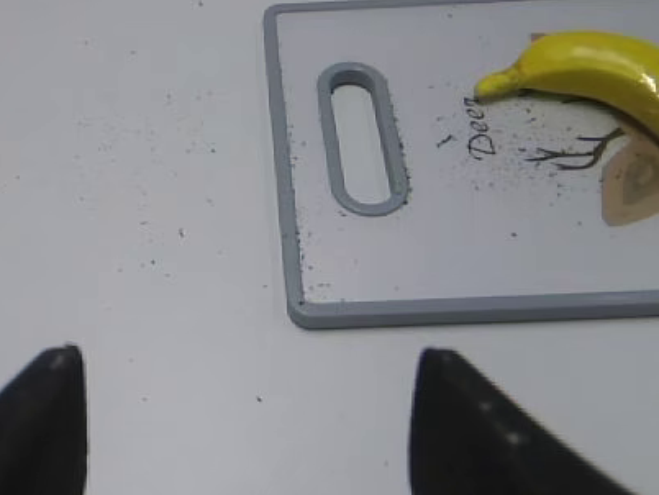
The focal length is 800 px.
Which side of centre, left or right, is the only one the banana is absent from?
[A] left [B] right
=> A
If I rotate the picture 90 degrees clockwise, is the gripper below or above the banana?
[A] below [B] above
=> B
Dragging the board at (497, 220) to the right in the image: toward the centre or away from the centre?
[A] toward the centre [B] away from the centre
=> B
